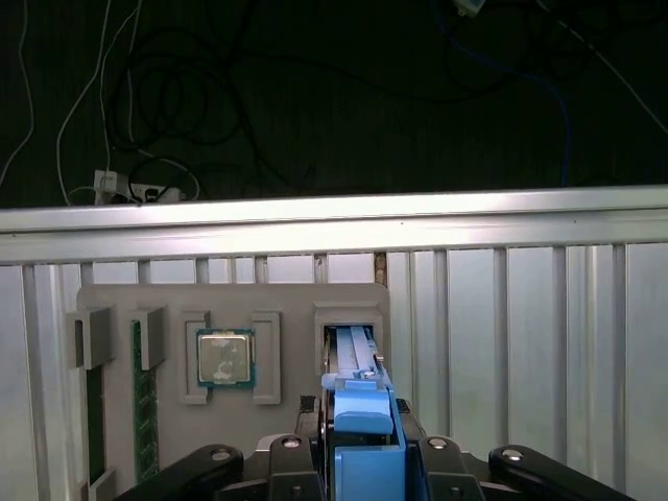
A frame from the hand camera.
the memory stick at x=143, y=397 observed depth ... 25.6 cm
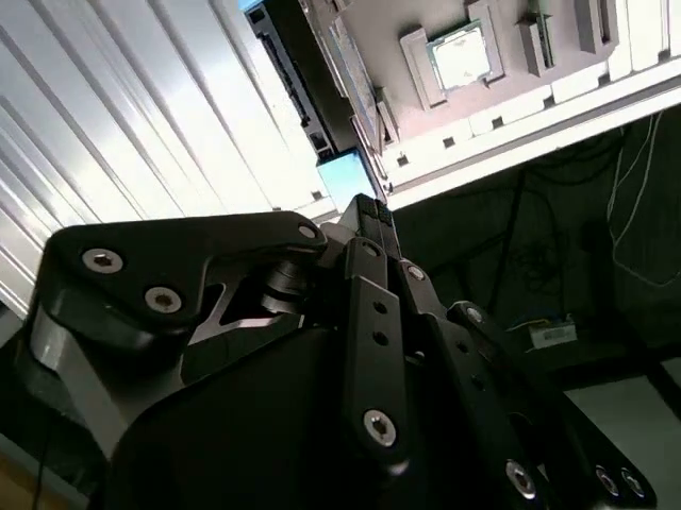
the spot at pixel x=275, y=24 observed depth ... 16.4 cm
